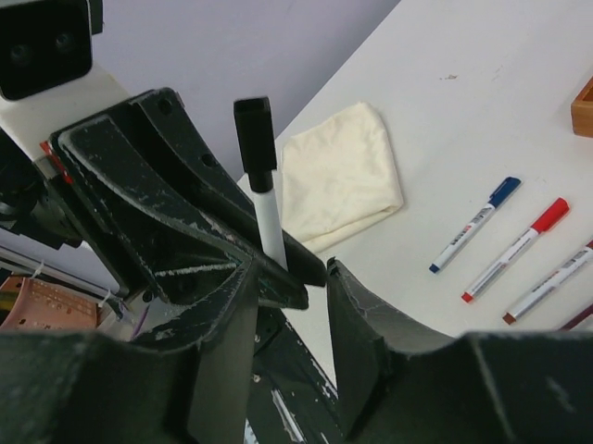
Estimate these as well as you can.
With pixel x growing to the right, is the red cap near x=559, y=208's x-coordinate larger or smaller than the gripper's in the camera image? larger
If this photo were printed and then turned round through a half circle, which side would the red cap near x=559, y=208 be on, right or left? left
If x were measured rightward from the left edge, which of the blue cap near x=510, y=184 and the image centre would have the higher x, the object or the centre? the object
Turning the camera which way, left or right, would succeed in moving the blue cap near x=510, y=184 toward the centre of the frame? right
